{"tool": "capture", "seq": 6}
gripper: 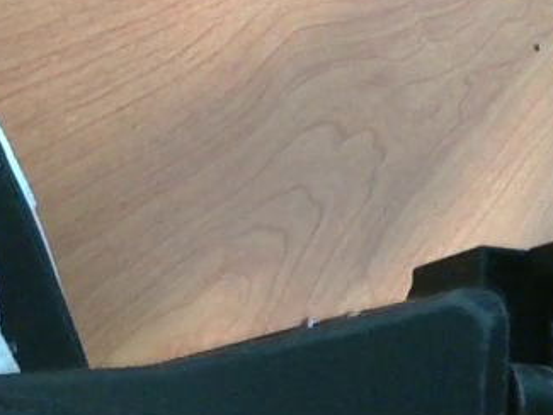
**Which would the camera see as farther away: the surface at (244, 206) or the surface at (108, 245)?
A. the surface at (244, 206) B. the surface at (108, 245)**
A. the surface at (244, 206)

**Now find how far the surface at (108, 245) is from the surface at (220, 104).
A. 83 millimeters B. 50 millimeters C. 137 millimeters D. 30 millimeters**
A. 83 millimeters

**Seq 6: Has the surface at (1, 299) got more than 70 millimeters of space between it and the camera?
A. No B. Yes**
B. Yes

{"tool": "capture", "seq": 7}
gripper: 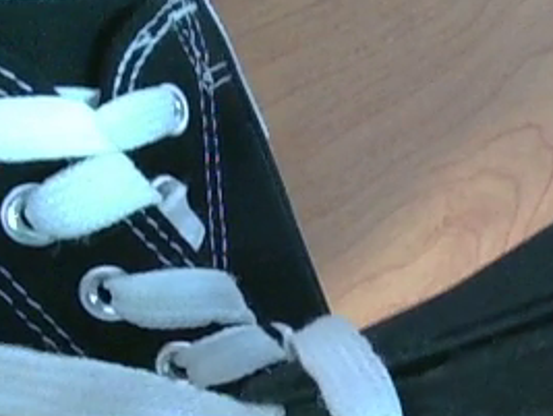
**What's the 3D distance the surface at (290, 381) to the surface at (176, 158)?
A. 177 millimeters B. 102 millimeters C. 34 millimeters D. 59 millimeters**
D. 59 millimeters

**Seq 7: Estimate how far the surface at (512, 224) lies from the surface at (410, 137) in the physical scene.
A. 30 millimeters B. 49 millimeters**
B. 49 millimeters

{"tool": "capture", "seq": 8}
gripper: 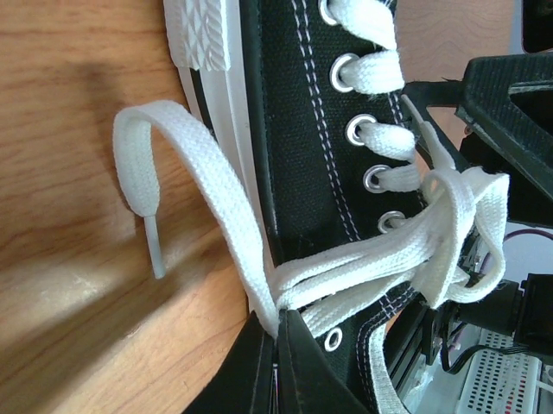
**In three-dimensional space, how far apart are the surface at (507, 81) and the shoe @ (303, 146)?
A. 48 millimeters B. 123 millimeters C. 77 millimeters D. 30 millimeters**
C. 77 millimeters

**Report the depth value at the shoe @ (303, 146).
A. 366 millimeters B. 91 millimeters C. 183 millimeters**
B. 91 millimeters

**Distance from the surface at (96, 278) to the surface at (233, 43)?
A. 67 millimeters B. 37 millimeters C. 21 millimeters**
A. 67 millimeters

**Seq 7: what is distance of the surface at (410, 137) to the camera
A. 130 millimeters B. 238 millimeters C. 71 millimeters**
B. 238 millimeters

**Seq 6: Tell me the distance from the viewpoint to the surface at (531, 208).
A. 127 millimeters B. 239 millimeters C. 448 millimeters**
C. 448 millimeters

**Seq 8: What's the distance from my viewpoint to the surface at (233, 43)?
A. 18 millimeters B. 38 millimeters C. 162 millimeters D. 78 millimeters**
D. 78 millimeters

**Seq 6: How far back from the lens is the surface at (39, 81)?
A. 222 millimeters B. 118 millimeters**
A. 222 millimeters

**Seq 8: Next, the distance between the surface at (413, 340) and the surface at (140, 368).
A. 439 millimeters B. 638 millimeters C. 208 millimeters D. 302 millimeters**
D. 302 millimeters

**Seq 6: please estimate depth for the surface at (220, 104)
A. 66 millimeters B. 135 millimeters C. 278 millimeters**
C. 278 millimeters

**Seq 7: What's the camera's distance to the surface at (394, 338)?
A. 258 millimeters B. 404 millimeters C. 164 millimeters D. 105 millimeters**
D. 105 millimeters

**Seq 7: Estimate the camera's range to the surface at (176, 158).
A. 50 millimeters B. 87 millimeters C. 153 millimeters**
C. 153 millimeters

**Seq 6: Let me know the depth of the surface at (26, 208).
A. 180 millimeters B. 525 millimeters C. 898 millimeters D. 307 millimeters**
A. 180 millimeters

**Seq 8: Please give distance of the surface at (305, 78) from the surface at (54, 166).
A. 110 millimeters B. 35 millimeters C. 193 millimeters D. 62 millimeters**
D. 62 millimeters

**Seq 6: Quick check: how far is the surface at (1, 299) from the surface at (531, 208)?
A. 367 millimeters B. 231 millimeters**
A. 367 millimeters

